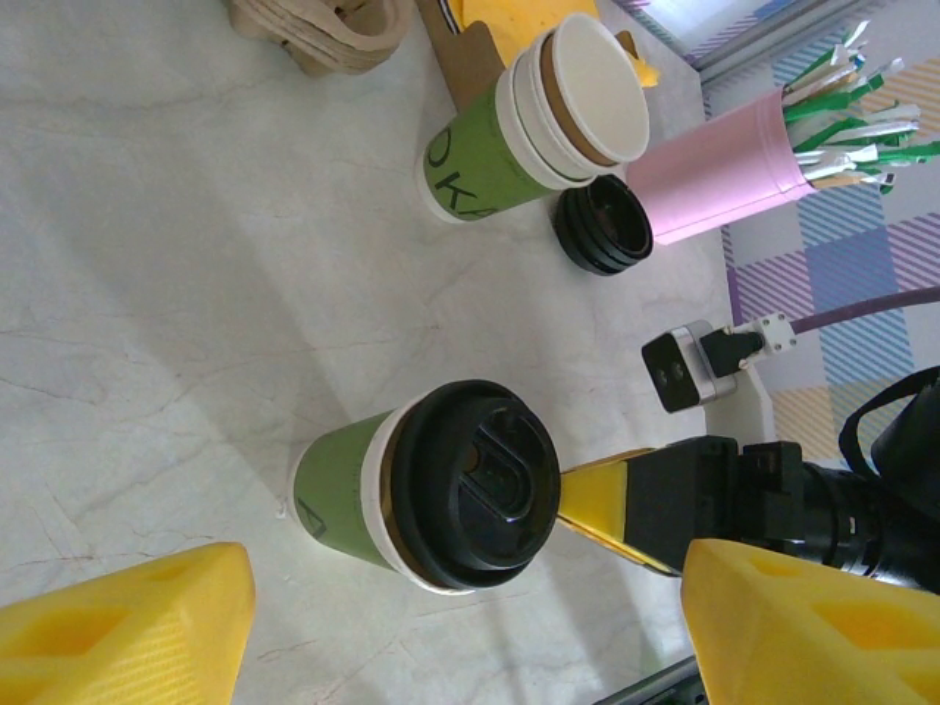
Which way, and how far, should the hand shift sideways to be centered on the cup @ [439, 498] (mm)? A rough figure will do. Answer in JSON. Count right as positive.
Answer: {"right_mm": -9}
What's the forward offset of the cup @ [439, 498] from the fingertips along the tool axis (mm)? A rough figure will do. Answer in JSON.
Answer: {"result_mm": 105}
